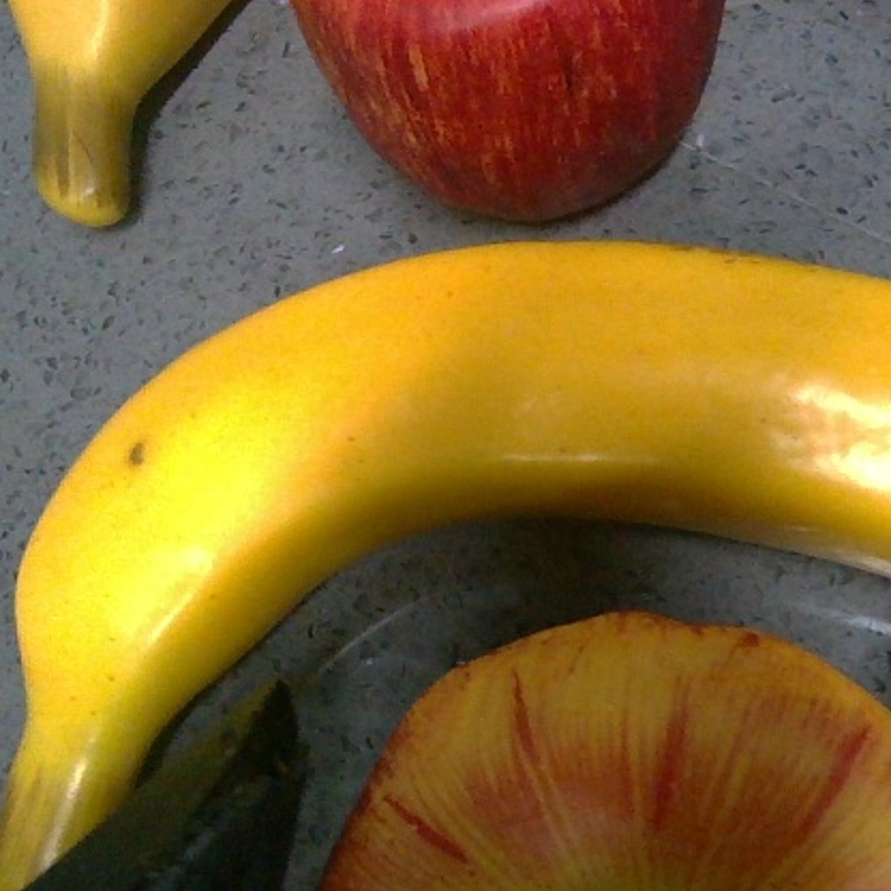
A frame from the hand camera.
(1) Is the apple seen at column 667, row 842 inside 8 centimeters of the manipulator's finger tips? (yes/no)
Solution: Yes.
